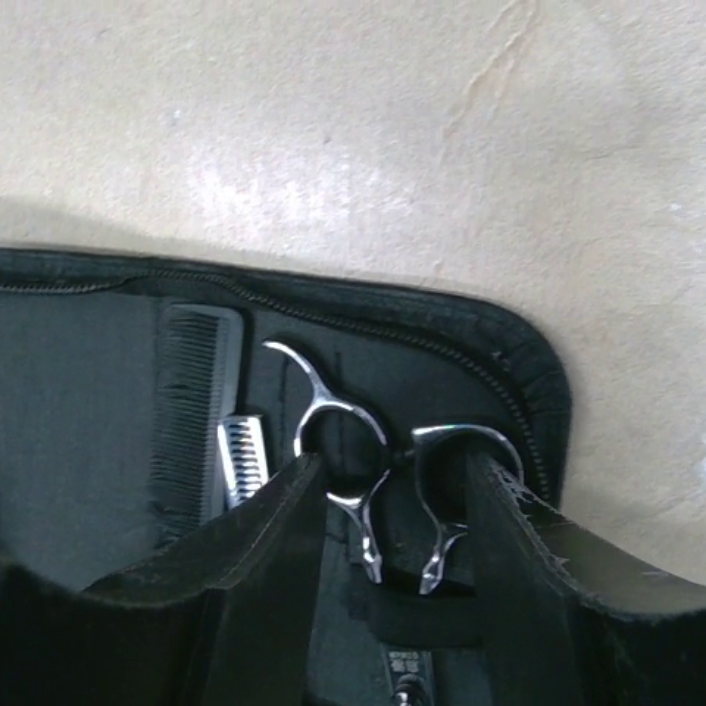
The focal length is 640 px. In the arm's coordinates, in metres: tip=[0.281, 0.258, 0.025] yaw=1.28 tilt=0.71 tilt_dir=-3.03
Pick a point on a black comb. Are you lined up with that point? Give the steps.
Black comb: at (186, 399)
Going straight down, the gripper lands at: (403, 466)
Error right in the picture ≈ -0.057 m
Error up in the picture ≈ 0.013 m
Picture right, in the arm's axes = (cos(yaw), sin(yaw)) = (cos(1.28), sin(1.28)) = (0.287, 0.958)
Picture up, in the arm's axes = (-sin(yaw), cos(yaw)) = (-0.958, 0.287)
Move = error right * picture right + error up * picture up = -0.057 * (0.287, 0.958) + 0.013 * (-0.958, 0.287) = (-0.029, -0.051) m
Target = tip + move = (0.281, 0.258) + (-0.029, -0.051) = (0.252, 0.207) m
Distance to move = sqrt((-0.029)^2 + (-0.051)^2) = 0.059 m
Lined up (within 0.02 m)? 0.059 >= 0.02, so no
